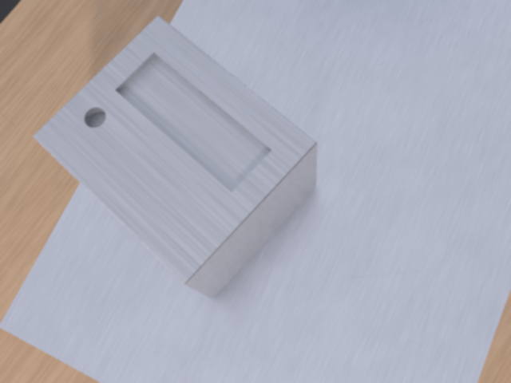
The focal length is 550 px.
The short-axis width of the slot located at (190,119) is 1 inch.
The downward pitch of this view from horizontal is 73 degrees.
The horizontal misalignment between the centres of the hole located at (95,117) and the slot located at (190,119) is 2 inches.
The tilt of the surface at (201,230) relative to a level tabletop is 0 degrees.
